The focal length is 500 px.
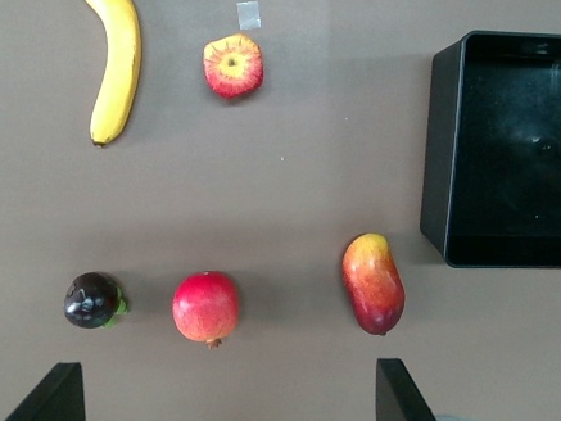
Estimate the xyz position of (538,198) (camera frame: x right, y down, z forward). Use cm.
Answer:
(31.9, -1.5, 62.2)

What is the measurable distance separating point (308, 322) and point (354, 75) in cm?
30.7

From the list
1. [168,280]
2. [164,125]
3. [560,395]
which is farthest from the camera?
[560,395]

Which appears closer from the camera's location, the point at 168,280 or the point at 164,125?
the point at 164,125

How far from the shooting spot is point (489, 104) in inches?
23.39

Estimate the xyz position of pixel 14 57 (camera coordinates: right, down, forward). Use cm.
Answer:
(-30.0, -17.3, 54.1)

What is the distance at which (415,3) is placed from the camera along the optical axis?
564 millimetres

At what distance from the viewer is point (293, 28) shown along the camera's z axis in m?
0.56

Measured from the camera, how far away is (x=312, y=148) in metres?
0.59

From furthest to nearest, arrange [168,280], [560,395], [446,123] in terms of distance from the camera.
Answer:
[560,395], [168,280], [446,123]

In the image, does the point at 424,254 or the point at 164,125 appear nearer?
the point at 164,125

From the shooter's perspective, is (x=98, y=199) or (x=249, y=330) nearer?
(x=98, y=199)

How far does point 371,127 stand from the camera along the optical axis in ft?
1.93

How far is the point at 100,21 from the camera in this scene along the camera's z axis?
0.54 m

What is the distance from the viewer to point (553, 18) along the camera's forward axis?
22.86 inches

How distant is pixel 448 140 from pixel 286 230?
21.2cm

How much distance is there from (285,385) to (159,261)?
227 mm

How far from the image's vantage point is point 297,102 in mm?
576

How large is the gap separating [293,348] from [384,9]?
1.391ft

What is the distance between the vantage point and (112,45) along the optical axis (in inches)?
20.49

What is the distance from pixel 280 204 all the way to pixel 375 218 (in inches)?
4.63

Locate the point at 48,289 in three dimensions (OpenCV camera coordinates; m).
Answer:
(-0.282, 0.096, 0.598)

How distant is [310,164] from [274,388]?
28.9 centimetres
